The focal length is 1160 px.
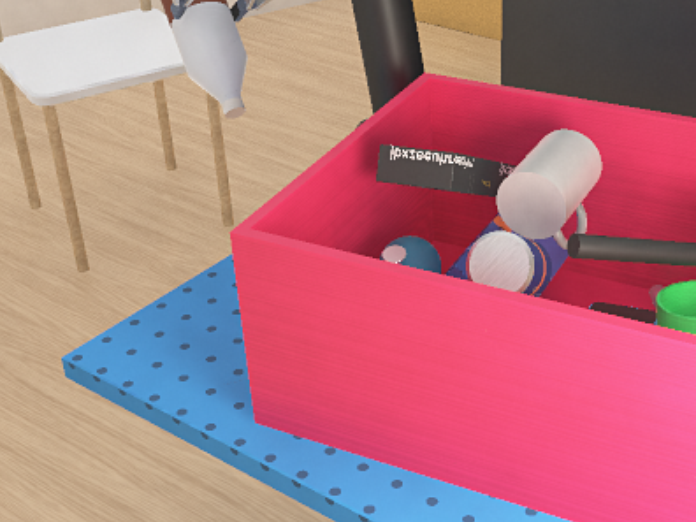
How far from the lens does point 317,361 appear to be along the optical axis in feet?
3.53

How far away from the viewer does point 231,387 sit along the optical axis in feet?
3.99

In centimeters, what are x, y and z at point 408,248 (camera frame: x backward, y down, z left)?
(-118.7, -1.3, -6.2)

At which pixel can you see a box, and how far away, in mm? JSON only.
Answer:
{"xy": [440, 171], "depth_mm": 1138}

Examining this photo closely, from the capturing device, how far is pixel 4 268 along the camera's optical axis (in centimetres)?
287.6

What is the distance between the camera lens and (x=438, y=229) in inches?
56.17

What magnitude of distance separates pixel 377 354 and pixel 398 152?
0.23 meters

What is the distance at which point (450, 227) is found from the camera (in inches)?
55.75

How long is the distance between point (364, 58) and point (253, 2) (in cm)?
32.2

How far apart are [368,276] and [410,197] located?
37.1cm

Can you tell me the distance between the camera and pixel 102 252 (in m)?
2.91

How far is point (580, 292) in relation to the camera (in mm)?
1320

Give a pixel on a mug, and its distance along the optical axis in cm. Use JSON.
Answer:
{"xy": [551, 187], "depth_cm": 110.6}

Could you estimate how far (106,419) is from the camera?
235.2cm

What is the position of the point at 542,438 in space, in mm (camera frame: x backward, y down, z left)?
(-986, 153, -167)

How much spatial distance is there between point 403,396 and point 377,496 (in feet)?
0.32

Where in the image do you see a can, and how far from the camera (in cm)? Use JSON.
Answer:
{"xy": [510, 262], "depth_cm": 107.8}
